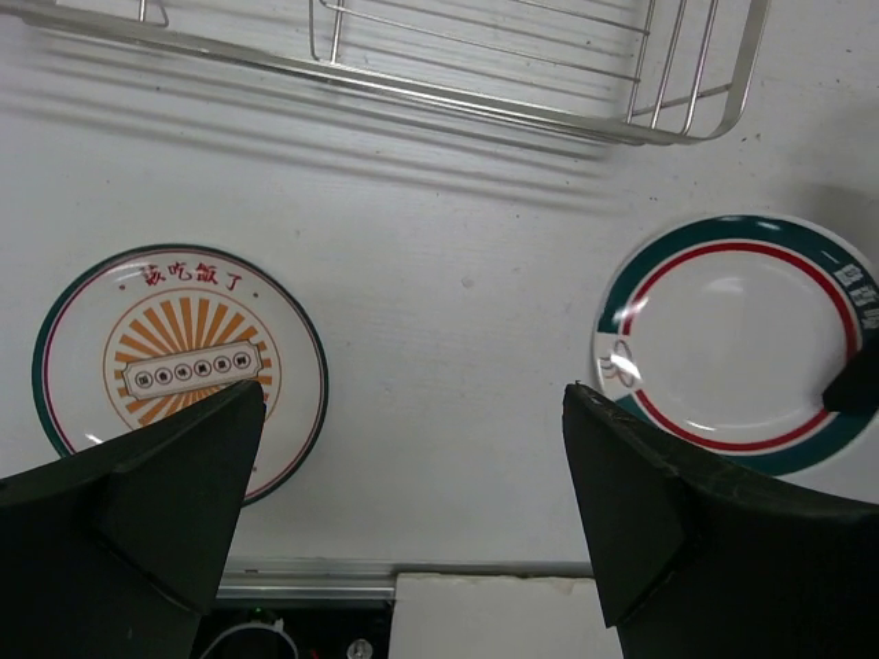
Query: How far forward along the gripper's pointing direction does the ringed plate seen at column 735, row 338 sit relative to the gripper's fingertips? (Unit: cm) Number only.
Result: 18.2
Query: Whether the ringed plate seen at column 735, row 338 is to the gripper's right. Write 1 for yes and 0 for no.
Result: 1
